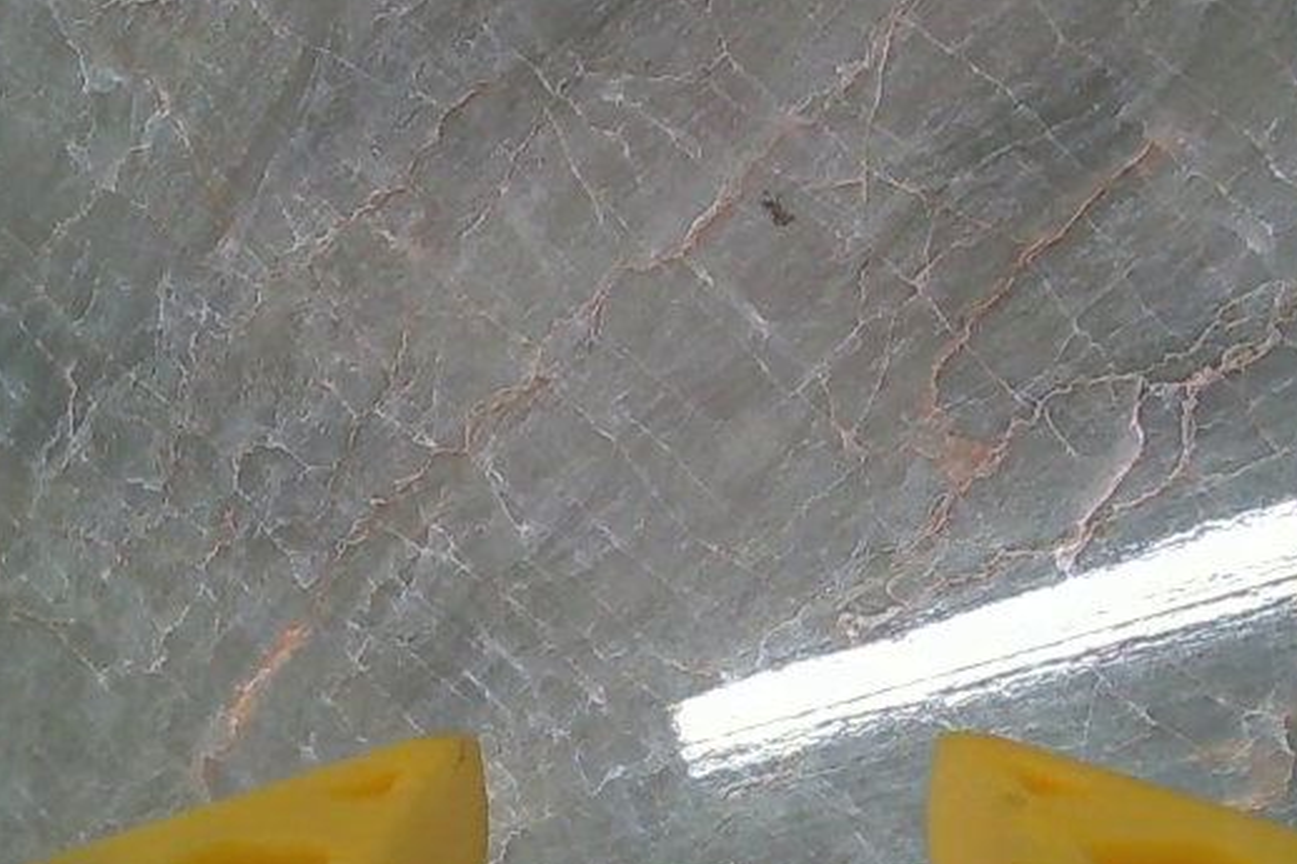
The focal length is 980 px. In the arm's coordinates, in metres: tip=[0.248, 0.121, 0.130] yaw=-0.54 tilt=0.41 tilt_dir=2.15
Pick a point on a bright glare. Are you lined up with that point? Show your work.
Bright glare: at (1278, 554)
Spot straight below the gripper: (915, 434)
Gap right in the picture ≈ 0.068 m
Gap up in the picture ≈ -0.016 m
Picture right, in the arm's axes = (cos(yaw), sin(yaw)) = (cos(-0.54), sin(-0.54)) = (0.858, -0.514)
Picture up, in the arm's axes = (-sin(yaw), cos(yaw)) = (0.514, 0.858)
Move = gap right × picture right + gap up × picture up = 0.068 × (0.858, -0.514) + (-0.016) × (0.514, 0.858) = (0.050, -0.049) m
Goal = tip + move = (0.248, 0.121) + (0.050, -0.049) = (0.298, 0.072) m
Distance to move = √(0.050² + (-0.049)²) = 0.070 m
Lined up (within 0.02 m)? 0.070 ≥ 0.02, so no
